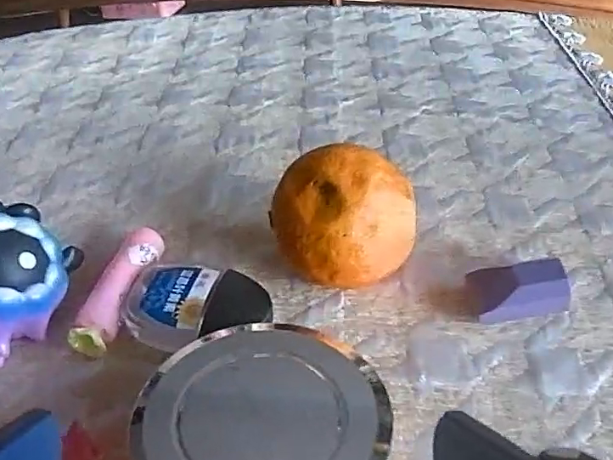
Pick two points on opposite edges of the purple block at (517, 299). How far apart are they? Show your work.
True size ≈ 2.0 cm
Edge pixels: (511, 264), (521, 320)
Apparent size = sqrt((521 - 511)^2 + (320 - 264)^2) = 57 px
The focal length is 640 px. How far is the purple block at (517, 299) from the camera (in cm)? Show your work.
Distance from the camera = focal length * true size / apparent size = 640 * 2.0 / 57 = 22.5 cm
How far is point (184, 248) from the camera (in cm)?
26.8
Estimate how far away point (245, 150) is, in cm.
32.0
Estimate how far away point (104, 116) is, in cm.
36.5
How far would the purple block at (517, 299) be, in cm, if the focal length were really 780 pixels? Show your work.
Distance from the camera = focal length * true size / apparent size = 780 * 2.0 / 57 = 27.4 cm
